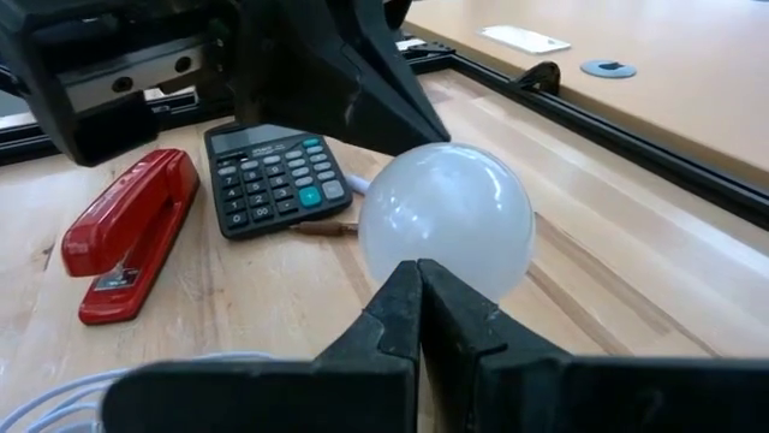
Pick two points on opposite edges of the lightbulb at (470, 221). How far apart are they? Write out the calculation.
Actual size ≈ 5.8 cm
Endpoints: (363, 203), (533, 232)
Apparent size = √((533 - 363)² + (232 - 203)²) = 172 px
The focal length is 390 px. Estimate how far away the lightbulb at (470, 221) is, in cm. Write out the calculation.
Depth = focal length · actual size / apparent size = 390 · 5.8 / 172 = 13.2 cm
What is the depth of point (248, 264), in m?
0.31
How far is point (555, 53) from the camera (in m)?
0.65
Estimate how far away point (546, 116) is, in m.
0.48
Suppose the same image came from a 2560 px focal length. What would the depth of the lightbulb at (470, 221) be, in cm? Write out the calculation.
Depth = focal length · actual size / apparent size = 2560 · 5.8 / 172 = 86.3 cm
